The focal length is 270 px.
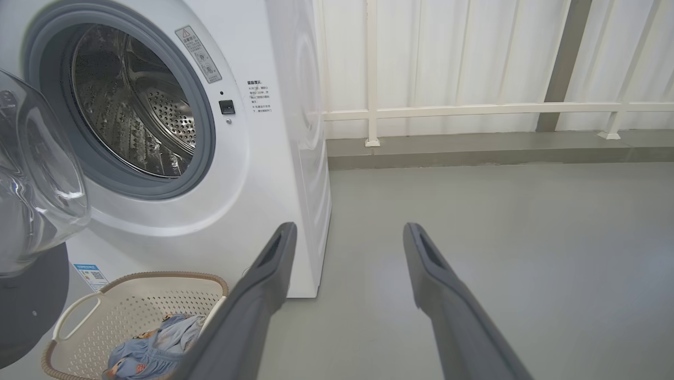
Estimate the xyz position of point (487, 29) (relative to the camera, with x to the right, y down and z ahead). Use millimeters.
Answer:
(582, -621, 1025)

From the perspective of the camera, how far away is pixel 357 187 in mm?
1067

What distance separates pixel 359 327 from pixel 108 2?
665mm

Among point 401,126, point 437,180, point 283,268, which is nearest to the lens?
point 283,268

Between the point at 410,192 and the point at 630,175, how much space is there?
2.722 ft

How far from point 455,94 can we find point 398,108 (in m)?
0.253

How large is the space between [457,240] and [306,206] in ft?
1.550

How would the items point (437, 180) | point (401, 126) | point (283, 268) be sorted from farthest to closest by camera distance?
point (401, 126), point (437, 180), point (283, 268)

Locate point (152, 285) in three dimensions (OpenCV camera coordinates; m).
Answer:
(-0.381, 0.198, 0.564)

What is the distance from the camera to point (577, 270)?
627mm

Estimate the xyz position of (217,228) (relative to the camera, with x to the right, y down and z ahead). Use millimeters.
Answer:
(-222, 71, 512)

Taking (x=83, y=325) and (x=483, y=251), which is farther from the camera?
(x=483, y=251)

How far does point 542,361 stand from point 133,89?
0.985 metres

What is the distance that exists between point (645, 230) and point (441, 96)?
80.5 cm

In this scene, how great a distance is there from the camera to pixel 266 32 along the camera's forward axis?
1.119 feet

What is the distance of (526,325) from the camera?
52.6cm

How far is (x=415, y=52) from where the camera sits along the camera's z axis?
109.7cm

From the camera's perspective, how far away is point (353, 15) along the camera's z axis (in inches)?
40.26

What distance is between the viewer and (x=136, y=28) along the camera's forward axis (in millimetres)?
358

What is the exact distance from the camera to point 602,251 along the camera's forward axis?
666mm

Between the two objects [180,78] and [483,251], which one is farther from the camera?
[483,251]

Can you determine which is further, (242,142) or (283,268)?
(242,142)

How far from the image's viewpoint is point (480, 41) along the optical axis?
3.446 ft
